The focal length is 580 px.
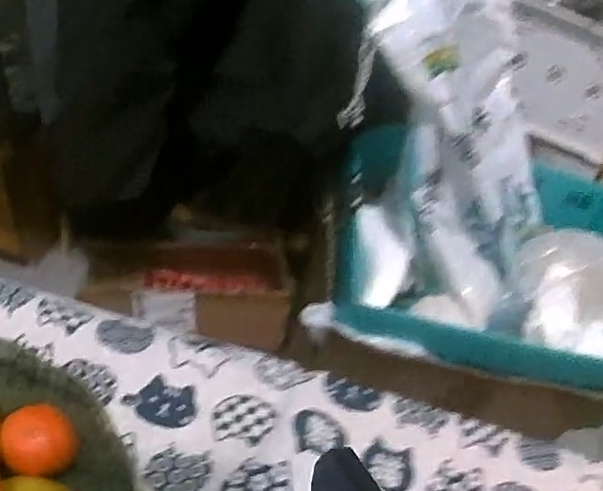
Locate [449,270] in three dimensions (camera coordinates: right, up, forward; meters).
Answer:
(0.140, -0.020, 0.534)

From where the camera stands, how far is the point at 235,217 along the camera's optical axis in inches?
33.19

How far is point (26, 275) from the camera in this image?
85.5cm

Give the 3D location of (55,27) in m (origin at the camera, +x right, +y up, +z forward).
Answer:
(-0.207, 0.202, 0.463)

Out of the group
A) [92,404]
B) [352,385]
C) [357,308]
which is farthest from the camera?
[357,308]

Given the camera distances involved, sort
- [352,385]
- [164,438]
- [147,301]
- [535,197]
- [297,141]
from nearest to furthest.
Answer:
[164,438], [352,385], [297,141], [535,197], [147,301]

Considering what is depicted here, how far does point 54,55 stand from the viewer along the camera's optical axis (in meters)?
0.48

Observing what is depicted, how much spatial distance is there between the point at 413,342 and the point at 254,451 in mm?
208

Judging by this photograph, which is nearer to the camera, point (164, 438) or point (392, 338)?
point (164, 438)

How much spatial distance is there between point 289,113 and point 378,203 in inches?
5.43

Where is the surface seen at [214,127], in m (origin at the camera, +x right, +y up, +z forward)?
(-0.089, 0.126, 0.609)

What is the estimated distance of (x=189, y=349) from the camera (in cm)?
37.7

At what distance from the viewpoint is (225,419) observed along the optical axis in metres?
0.35

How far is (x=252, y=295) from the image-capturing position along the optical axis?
2.341ft

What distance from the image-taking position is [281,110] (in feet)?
1.88

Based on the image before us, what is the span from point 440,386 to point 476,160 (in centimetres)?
20.2

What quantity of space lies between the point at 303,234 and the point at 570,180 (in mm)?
389

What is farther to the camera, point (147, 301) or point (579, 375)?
point (147, 301)

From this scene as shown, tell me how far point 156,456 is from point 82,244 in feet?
1.98

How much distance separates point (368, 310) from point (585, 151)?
0.42m

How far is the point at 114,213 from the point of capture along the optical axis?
2.624 ft

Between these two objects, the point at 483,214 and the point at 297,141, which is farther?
the point at 297,141

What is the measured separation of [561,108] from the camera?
0.66 meters
